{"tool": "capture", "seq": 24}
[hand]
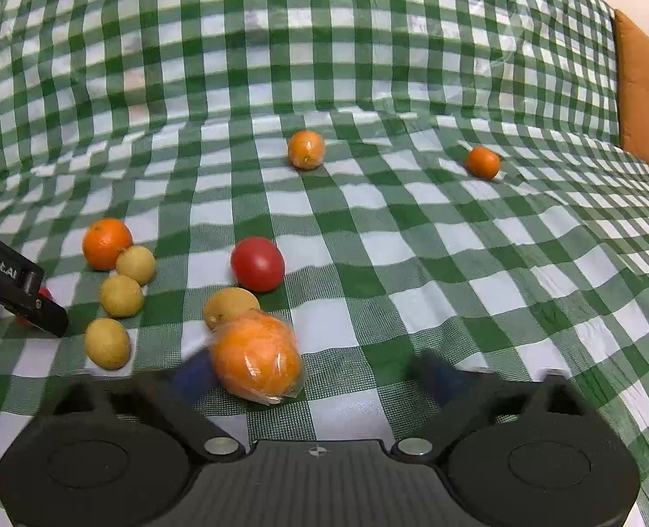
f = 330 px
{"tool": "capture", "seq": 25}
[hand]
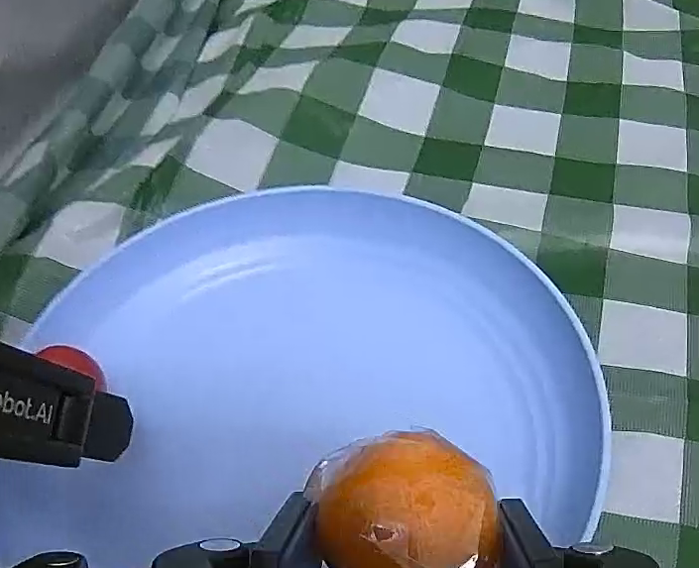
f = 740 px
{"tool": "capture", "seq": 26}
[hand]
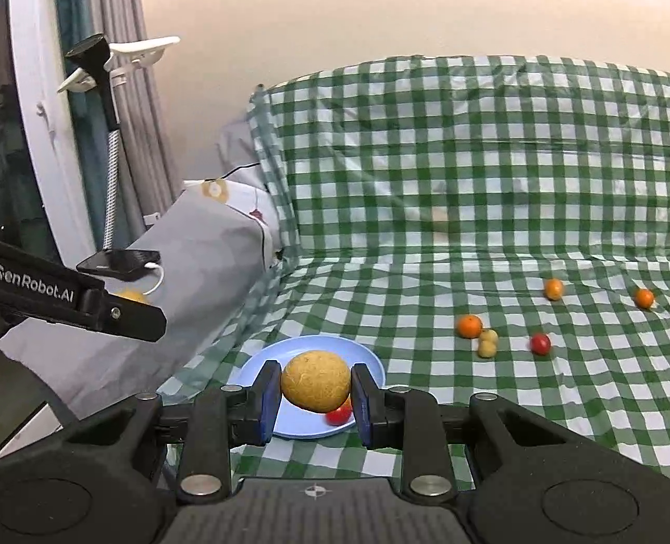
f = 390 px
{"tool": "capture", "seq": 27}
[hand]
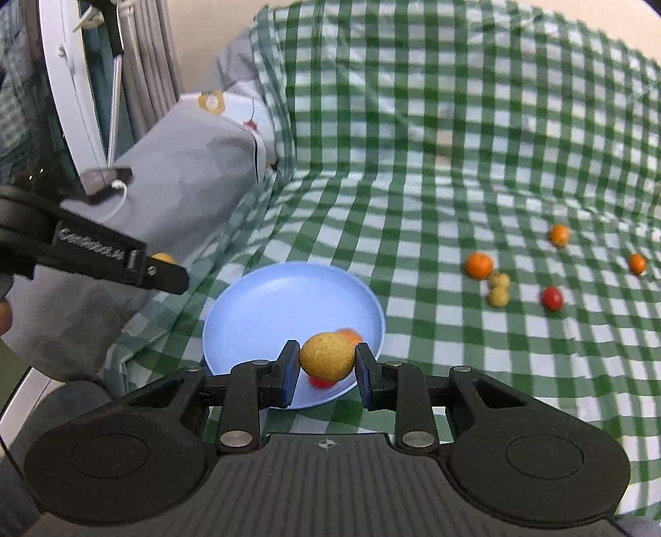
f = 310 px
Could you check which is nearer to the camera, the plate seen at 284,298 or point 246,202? The plate seen at 284,298
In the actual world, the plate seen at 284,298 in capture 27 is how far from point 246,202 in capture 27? Roughly 8.8in
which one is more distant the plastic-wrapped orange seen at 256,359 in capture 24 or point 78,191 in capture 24 Point 78,191 in capture 24
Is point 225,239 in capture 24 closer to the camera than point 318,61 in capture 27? Yes
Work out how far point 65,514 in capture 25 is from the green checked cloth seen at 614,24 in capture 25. Roughly 14.5in
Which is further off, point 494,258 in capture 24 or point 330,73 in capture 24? Point 330,73 in capture 24
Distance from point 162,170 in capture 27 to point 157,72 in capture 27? Roughly 27.0in
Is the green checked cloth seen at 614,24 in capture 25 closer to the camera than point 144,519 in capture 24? No
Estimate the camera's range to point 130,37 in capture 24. Roughly 12.8in
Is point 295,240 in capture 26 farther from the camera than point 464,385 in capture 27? Yes
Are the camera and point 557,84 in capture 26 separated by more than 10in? Yes
